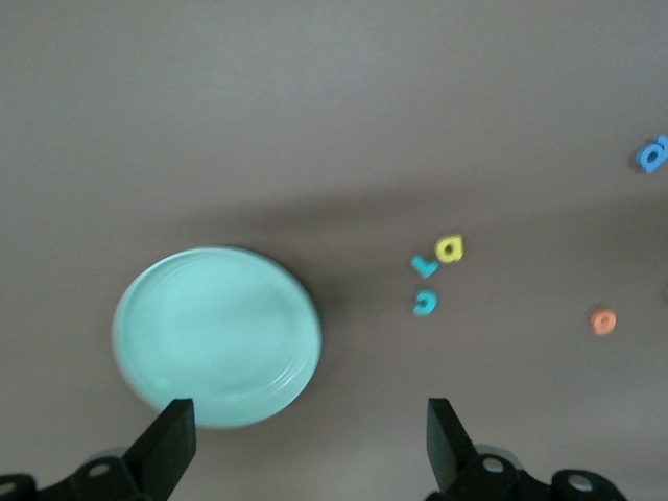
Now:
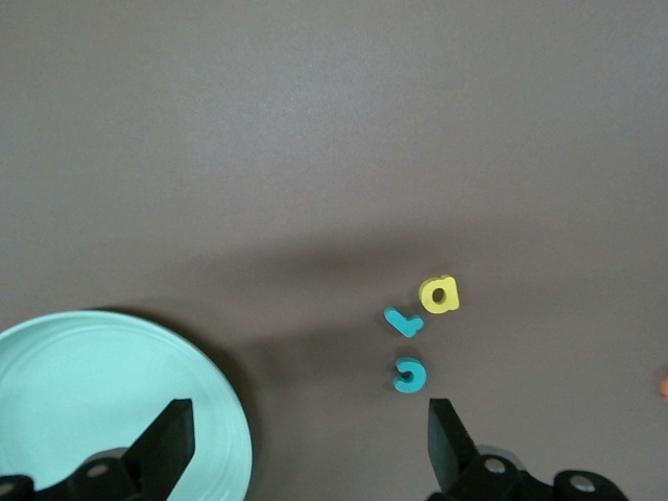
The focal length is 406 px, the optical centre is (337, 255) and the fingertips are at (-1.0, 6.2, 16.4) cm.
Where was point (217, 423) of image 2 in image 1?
[295, 328]
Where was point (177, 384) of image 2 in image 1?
[270, 301]
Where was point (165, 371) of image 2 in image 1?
[261, 292]
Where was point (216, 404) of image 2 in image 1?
[296, 315]
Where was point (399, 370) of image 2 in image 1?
[417, 299]
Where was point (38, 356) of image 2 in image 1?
[173, 278]
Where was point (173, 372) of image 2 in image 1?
[267, 292]
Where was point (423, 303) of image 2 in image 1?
[437, 254]
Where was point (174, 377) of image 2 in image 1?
[268, 296]
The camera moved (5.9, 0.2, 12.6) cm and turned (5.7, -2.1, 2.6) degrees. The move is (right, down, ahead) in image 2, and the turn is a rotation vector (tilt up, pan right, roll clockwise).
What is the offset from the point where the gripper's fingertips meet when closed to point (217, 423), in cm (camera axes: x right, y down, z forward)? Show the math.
Match in image 1: (295, 328)
Lens distortion: small
With the camera's turn undone = (295, 328) rotated by (-5.7, 2.1, -2.6) degrees = (314, 372)
Shift in x = 314 − 217 = 97 px
Pixels from centre = 314 − 337 = -23 px
Depth = (focal length × move right − pixels from centre × move ahead) / shift = (406 × 5.9 − (-23) × 12.6) / 97 = (2395.4 − (-289.8)) / 97 = 2685.2 / 97 = 27.7 cm
Right of the camera = (x − centre x) × depth / focal length = (217 − 337) × 27.7 / 406 = -8.2 cm
Down from the camera = (y − centre y) × depth / focal length = (423 − 255) × 27.7 / 406 = 11.5 cm
Offset = (right, down, depth) − fingertips = (-8.2, 11.5, 27.7) − (-1.0, 6.2, 16.4) = (-7.2, 5.3, 11.3) cm
Between the fingers? no
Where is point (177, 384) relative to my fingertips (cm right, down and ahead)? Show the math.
Match in image 1: (270, 301)
Lens distortion: small
With the camera's turn undone = (270, 301) rotated by (-5.7, 2.1, -2.6) degrees = (287, 345)
Shift in x = 287 − 177 = 110 px
Pixels from centre = 287 − 337 = -50 px
Depth = (focal length × move right − pixels from centre × move ahead) / shift = (406 × 5.9 − (-50) × 12.6) / 110 = (2395.4 − (-630)) / 110 = 3025.4 / 110 = 27.5 cm
Right of the camera ≈ -10.9 cm
Down from the camera ≈ 8.9 cm
Offset = (right, down, depth) − fingertips = (-10.9, 8.9, 27.5) − (-1.0, 6.2, 16.4) = (-9.9, 2.7, 11.1) cm
Between the fingers? no
